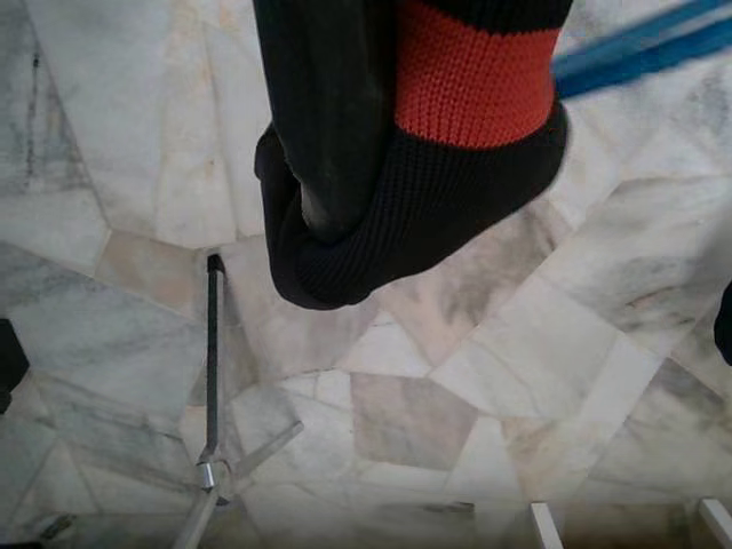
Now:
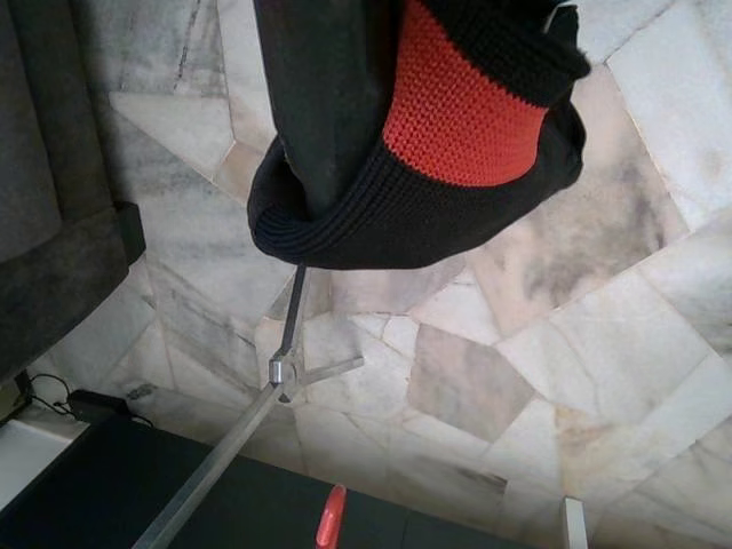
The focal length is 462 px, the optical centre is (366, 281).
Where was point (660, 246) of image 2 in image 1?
[552, 248]
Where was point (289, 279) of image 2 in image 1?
[204, 362]
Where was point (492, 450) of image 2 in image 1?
[452, 478]
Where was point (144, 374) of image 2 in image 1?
[58, 505]
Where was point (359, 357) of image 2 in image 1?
[297, 423]
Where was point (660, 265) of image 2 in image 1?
[557, 266]
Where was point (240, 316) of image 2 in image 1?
[158, 412]
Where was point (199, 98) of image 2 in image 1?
[58, 193]
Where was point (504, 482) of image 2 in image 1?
[471, 505]
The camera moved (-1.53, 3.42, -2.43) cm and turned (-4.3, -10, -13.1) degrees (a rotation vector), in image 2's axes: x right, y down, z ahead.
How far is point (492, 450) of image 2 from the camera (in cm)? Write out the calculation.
Match in image 1: (452, 478)
Lens distortion: small
Without the rotation = (452, 478) rotated by (4.3, 10, 13.1) degrees = (490, 469)
Shift in y = 469 - 450 = 19 px
Pixels from centre = 469 - 281 = 188 px
Depth = (focal length × move down - pixels from centre × move ahead) / shift = (462 × 3.42 - 188 × (-2.43)) / 19 = (1580.04 - (-456.84)) / 19 = 2036.88 / 19 = 107.2 cm
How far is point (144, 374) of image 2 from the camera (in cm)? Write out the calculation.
Match in image 1: (58, 505)
Lens distortion: small
Without the rotation = (58, 505) rotated by (4.3, 10, 13.1) degrees = (136, 388)
Shift in y = 388 - 374 = 14 px
Pixels from centre = 388 - 281 = 107 px
Depth = (focal length × move down - pixels from centre × move ahead) / shift = (462 × 3.42 - 107 × (-2.43)) / 14 = (1580.04 - (-260.01)) / 14 = 1840.05 / 14 = 131.4 cm
